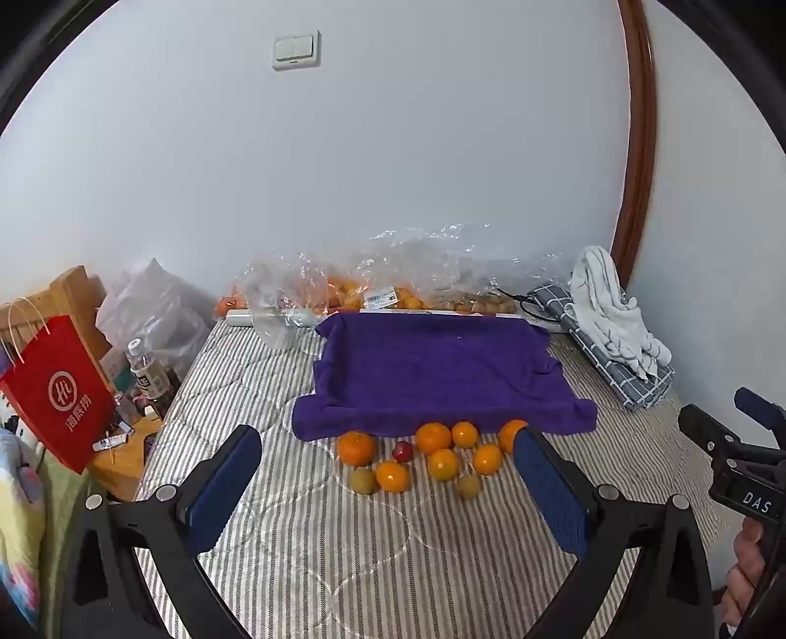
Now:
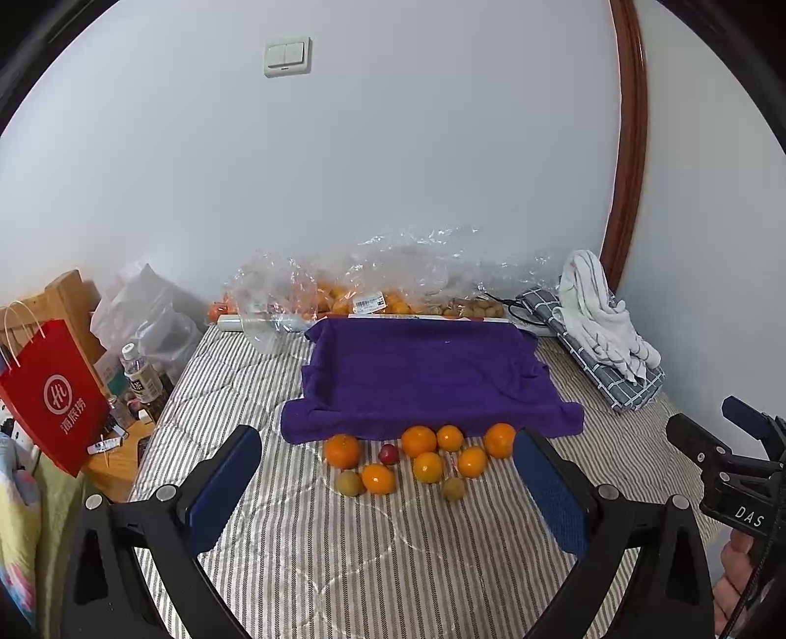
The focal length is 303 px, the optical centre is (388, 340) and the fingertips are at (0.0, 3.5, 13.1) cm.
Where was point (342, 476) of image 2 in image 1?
[355, 474]
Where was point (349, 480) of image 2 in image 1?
[363, 477]
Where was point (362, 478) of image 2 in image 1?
[376, 475]
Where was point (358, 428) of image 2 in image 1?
[371, 425]
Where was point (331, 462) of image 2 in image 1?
[344, 459]
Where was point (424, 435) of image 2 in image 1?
[438, 431]
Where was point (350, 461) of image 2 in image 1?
[364, 458]
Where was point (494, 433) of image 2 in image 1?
[509, 429]
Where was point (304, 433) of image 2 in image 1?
[316, 429]
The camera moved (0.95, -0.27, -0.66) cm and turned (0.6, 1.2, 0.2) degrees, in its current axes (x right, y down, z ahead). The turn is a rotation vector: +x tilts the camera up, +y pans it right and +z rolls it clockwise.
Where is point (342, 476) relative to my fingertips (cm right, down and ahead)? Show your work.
Match in image 1: (355, 474)
Lens distortion: small
Corrected for the turn = (355, 474) rotated by (-0.6, -1.2, -0.2) degrees = (349, 478)
Disparity in x = 349 - 342 = 7 px, too small to triangulate
Depth ≈ 28.5 cm
Right of the camera ≈ -4.7 cm
Down from the camera ≈ 13.8 cm
From the fingertips = (right, down, depth) - fingertips = (-4.7, 13.8, 28.5) - (0.0, 3.5, 13.1) = (-4.7, 10.3, 15.4) cm
Between the fingers? no
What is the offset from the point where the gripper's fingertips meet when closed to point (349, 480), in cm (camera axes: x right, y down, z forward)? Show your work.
Match in image 1: (363, 477)
Lens distortion: small
Corrected for the turn = (363, 477) rotated by (-0.6, -1.2, -0.2) degrees = (357, 481)
Disparity in x = 357 - 349 = 8 px, too small to triangulate
Depth ≈ 28.2 cm
Right of the camera ≈ -3.9 cm
Down from the camera ≈ 14.1 cm
From the fingertips = (right, down, depth) - fingertips = (-3.9, 14.1, 28.2) - (0.0, 3.5, 13.1) = (-3.9, 10.6, 15.1) cm
Between the fingers? no
